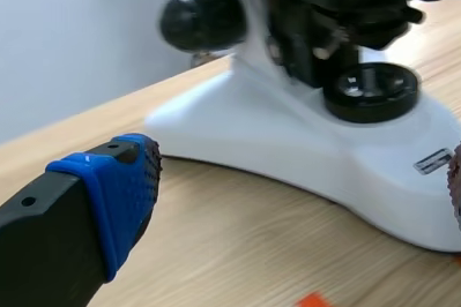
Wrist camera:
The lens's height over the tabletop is 0.233 meters.
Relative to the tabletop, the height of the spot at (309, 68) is 0.093 meters.
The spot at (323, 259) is 0.000 meters above the tabletop.
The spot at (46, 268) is 0.175 meters above the tabletop.
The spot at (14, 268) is 0.182 meters above the tabletop.
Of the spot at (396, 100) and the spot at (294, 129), the spot at (396, 100) is higher.
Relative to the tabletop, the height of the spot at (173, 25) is 0.129 meters.
